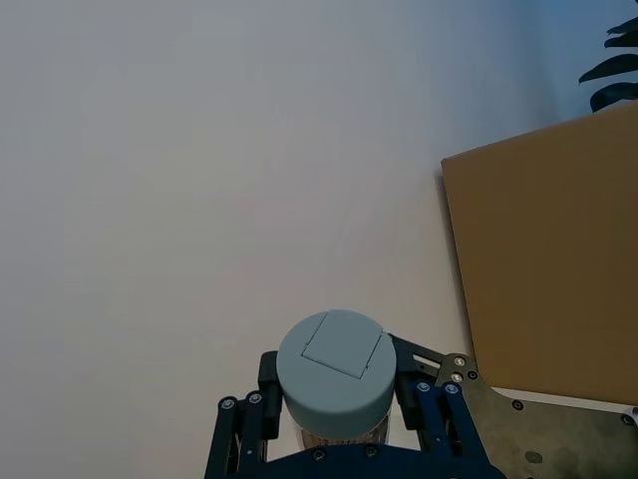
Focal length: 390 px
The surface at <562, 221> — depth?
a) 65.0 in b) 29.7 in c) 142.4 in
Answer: b
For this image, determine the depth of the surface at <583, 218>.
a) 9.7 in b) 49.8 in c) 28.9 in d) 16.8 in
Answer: c
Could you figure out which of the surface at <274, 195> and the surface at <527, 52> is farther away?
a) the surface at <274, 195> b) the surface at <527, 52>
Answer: b
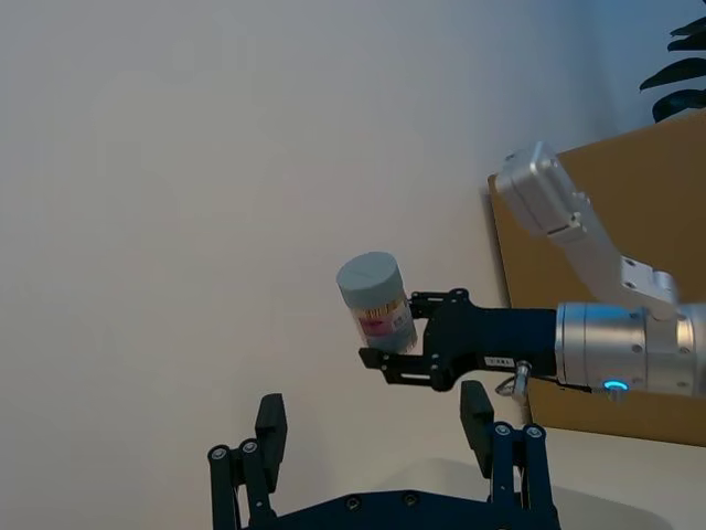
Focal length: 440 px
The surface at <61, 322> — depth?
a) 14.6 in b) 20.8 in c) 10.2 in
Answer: a
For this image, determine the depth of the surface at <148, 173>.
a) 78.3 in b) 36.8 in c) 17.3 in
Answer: c
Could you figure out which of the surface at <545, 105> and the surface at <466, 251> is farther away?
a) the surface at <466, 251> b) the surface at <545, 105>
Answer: b
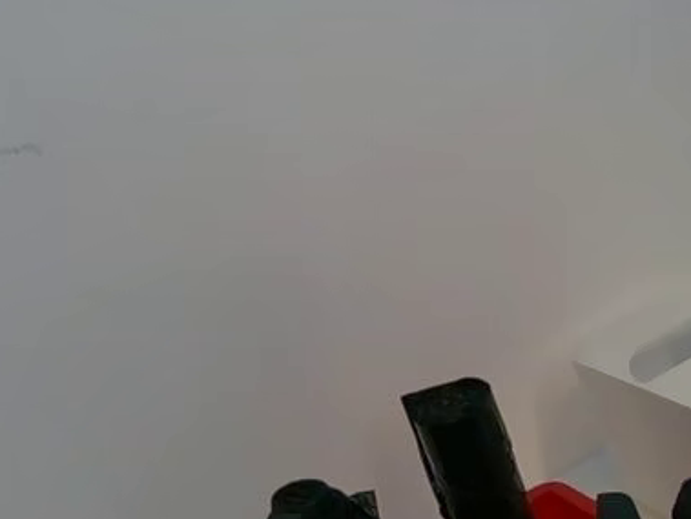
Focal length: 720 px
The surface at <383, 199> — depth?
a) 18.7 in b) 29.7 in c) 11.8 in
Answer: a
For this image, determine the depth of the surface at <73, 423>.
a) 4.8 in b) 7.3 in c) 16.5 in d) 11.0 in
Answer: c
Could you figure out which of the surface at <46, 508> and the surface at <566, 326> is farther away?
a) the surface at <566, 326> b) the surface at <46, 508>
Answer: a
